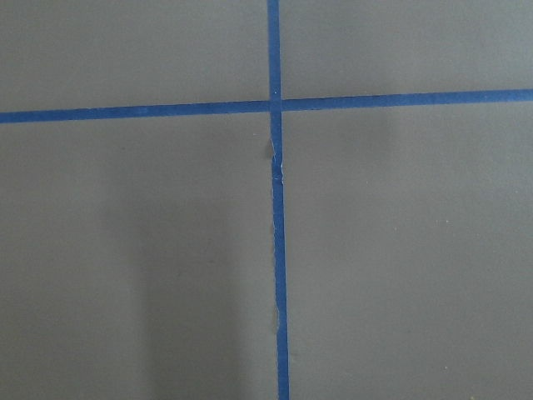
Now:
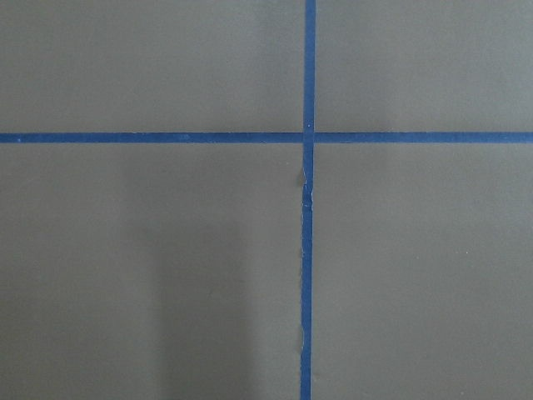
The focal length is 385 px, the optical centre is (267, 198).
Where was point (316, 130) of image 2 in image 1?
[283, 97]
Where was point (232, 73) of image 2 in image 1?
[191, 39]
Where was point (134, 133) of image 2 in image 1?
[89, 109]
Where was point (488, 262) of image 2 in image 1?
[470, 231]
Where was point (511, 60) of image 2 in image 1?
[490, 12]
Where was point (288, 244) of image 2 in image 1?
[259, 220]
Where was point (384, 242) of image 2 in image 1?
[360, 213]
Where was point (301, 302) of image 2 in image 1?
[274, 281]
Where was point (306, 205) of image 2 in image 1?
[275, 178]
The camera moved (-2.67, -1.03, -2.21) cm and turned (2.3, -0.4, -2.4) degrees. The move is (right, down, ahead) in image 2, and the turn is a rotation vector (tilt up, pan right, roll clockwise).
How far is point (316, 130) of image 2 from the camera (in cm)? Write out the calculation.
In image 1: (283, 97)
Lens distortion: small
Without the rotation = (283, 97) rotated by (-2.3, 0.4, 2.4) degrees = (289, 114)
Shift in x = 289 - 316 = -27 px
Pixels from centre = 289 - 267 = 22 px
Depth = (focal length * move right - pixels from centre * move ahead) / shift = (385 * (-2.67) - 22 * (-2.21)) / (-27) = (-1027.95 - (-48.62)) / (-27) = -979.33 / (-27) = 36.3 cm
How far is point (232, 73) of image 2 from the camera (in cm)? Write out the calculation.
In image 1: (191, 39)
Lens distortion: small
Without the rotation = (191, 39) rotated by (-2.3, 0.4, 2.4) degrees = (201, 54)
Shift in x = 201 - 232 = -31 px
Pixels from centre = 201 - 267 = -66 px
Depth = (focal length * move right - pixels from centre * move ahead) / shift = (385 * (-2.67) - (-66) * (-2.21)) / (-31) = (-1027.95 - 145.86) / (-31) = -1173.81 / (-31) = 37.9 cm
